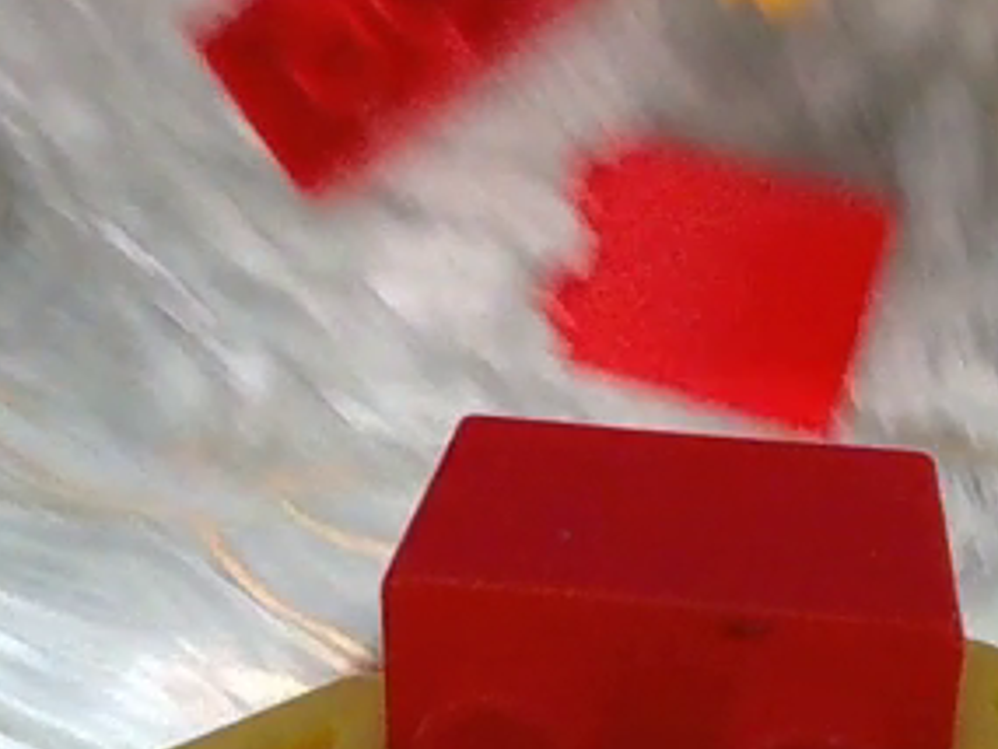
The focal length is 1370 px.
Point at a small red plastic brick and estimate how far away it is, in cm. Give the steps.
Pixel: (674, 656)
Endpoints: (390, 740), (950, 740)
Size in the image = 950 - 390 = 560 px
True size ≈ 3.0 cm
Distance from the camera = focal length · true size / size in the image = 1370 · 3.0 / 560 = 7.3 cm
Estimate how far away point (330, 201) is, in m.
0.220
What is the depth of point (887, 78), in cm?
20.0
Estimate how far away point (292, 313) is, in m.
0.223
